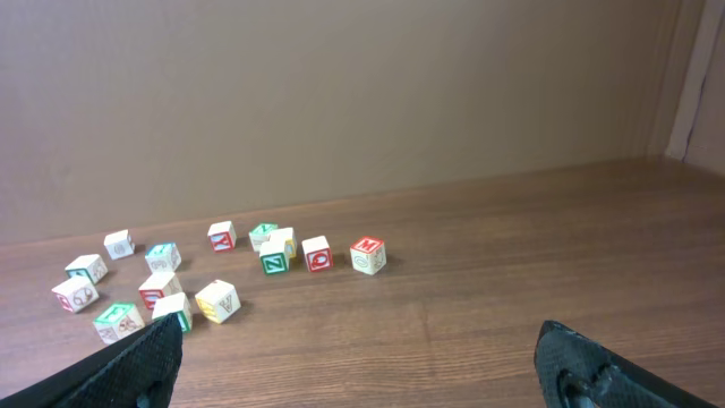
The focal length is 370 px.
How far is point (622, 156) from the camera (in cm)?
63.6
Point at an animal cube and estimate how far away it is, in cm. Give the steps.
Position in the image: (218, 299)
Edge pixels: (202, 313), (234, 289)
Size in pixels = sqrt((234 - 202)^2 + (313 - 289)^2) = 40 px
Physical size ≈ 4.1 cm
Distance from the camera = focal length * physical size / size in pixels = 370 * 4.1 / 40 = 37.9 cm
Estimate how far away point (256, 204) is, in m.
0.642
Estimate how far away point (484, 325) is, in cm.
33.8
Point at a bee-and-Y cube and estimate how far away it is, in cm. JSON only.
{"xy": [162, 285], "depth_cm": 41.5}
